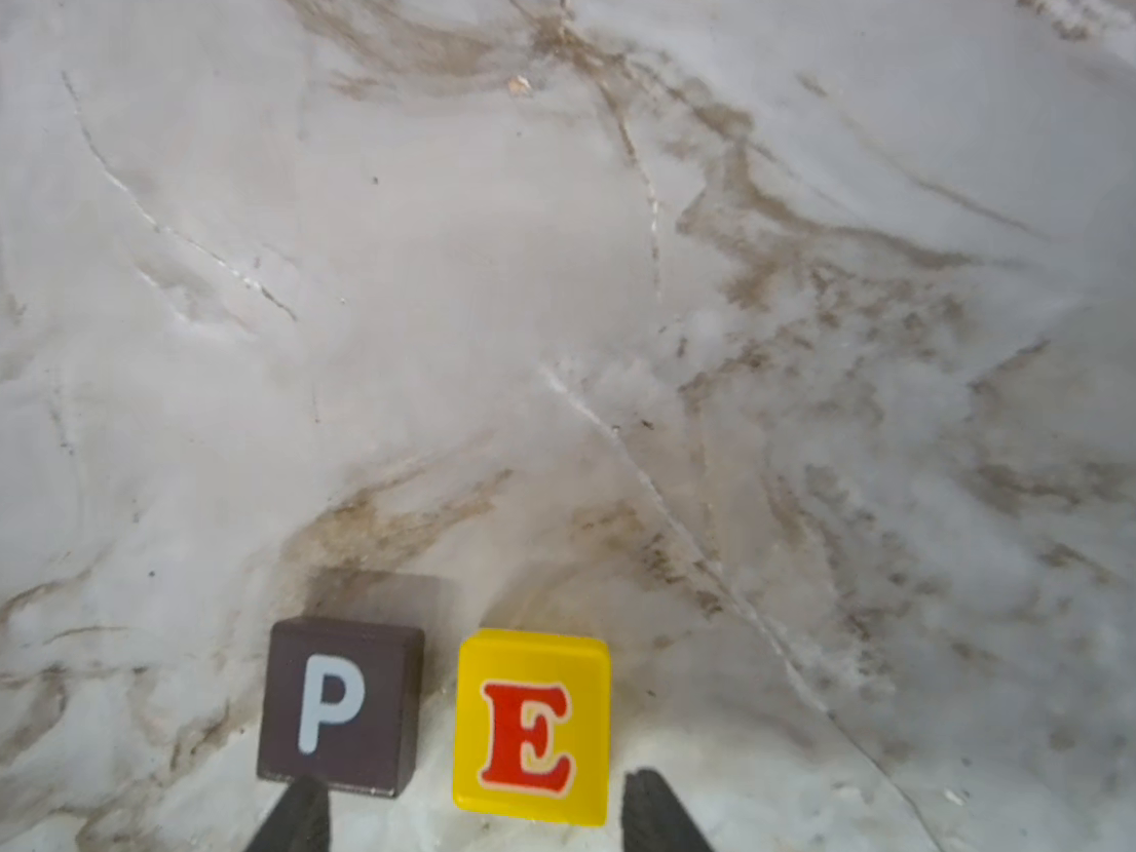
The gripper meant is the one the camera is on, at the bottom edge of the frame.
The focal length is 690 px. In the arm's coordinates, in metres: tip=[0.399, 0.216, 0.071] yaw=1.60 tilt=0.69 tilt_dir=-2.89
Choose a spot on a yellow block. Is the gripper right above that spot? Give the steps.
Yellow block: pixel (529, 752)
Where the gripper would land: (515, 752)
Error right in the picture ≈ 0.002 m
Error up in the picture ≈ 0.000 m
Picture right, in the arm's axes = (cos(yaw), sin(yaw)) = (cos(1.60), sin(1.60)) = (-0.029, 1.000)
Picture up, in the arm's axes = (-sin(yaw), cos(yaw)) = (-1.000, -0.029)
Move = error right · picture right + error up · picture up = 0.002 · (-0.029, 1.000) + 0.000 · (-1.000, -0.029) = (0.000, 0.002) m
New position = tip + move = (0.399, 0.216) + (0.000, 0.002) = (0.399, 0.218) m
Length of the move = √(0.000² + 0.002²) = 0.002 m
Lined up (within 0.02 m)? 0.002 < 0.02, so yes
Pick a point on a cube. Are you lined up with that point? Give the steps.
Cube: pixel (344, 671)
Where the gripper would land: (515, 752)
Error right in the picture ≈ -0.036 m
Error up in the picture ≈ 0.012 m
Picture right, in the arm's axes = (cos(yaw), sin(yaw)) = (cos(1.60), sin(1.60)) = (-0.029, 1.000)
Picture up, in the arm's axes = (-sin(yaw), cos(yaw)) = (-1.000, -0.029)
Move = error right · picture right + error up · picture up = -0.036 · (-0.029, 1.000) + 0.012 · (-1.000, -0.029) = (-0.011, -0.036) m
New position = tip + move = (0.399, 0.216) + (-0.011, -0.036) = (0.388, 0.180) m
Length of the move = √((-0.011)² + (-0.036)²) = 0.038 m
Lined up (within 0.02 m)? 0.038 ≥ 0.02, so no
